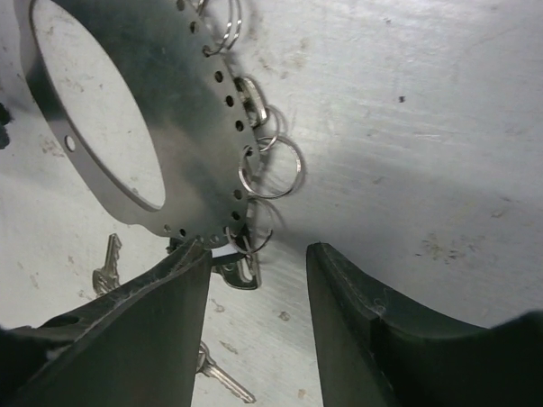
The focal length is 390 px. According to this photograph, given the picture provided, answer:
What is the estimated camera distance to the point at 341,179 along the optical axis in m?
0.139

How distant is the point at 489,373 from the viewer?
3.7cm

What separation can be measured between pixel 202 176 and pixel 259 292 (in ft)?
0.189

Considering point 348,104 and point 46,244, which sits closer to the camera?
point 348,104

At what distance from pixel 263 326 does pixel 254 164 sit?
79 mm

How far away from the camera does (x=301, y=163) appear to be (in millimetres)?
144

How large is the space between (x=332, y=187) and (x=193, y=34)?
0.256 feet

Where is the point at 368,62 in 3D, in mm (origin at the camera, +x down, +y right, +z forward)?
(-44, 30, 121)

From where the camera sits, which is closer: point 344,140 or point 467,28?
point 467,28

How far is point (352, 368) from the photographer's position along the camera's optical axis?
0.250ft

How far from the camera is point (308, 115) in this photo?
137 millimetres

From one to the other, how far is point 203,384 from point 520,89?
0.209m

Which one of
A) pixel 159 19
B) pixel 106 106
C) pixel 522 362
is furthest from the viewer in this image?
pixel 106 106

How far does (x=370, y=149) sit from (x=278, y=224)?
0.161ft

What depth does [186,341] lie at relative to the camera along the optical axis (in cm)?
10.9

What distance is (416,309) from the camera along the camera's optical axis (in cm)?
8.1

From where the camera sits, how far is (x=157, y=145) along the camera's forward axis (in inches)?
6.90

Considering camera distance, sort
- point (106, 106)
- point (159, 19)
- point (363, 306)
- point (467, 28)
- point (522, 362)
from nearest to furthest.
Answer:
point (522, 362), point (363, 306), point (467, 28), point (159, 19), point (106, 106)

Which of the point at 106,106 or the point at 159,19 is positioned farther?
the point at 106,106

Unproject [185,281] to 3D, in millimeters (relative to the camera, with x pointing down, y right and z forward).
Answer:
(22, -24, 108)

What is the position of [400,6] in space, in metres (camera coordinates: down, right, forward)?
(-0.056, 0.037, 0.111)

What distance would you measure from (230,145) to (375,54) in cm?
6.4

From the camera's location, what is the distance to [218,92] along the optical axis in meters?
0.149
